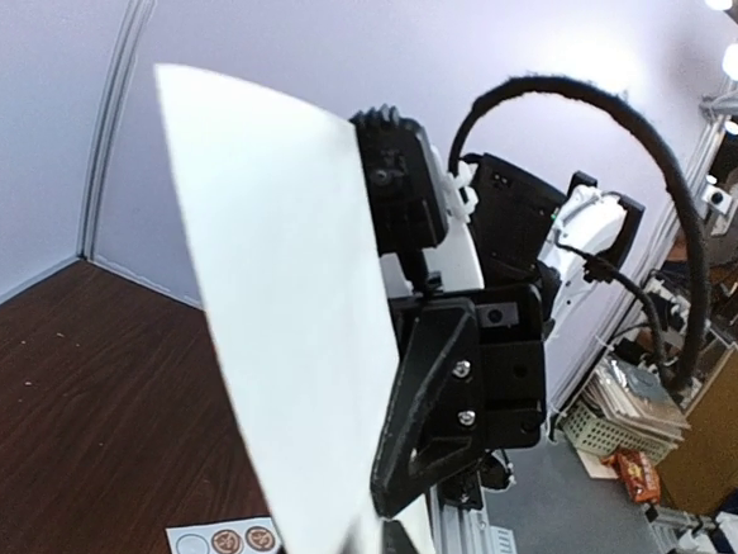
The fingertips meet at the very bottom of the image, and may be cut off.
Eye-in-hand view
1. In the direction the gripper is pointing, how far off is the small white sticker strip at <222, 552> in centimeters? Roughly is fine.
17cm.
2. To get my fingers lined up with the small white sticker strip at <222, 552>, which way and how far do I move sideways in centimeters? Roughly is fine.
Left: 12cm.
3. Wrist camera view: which way, up or down, to aim the gripper at the small white sticker strip at <222, 552>?
Down.
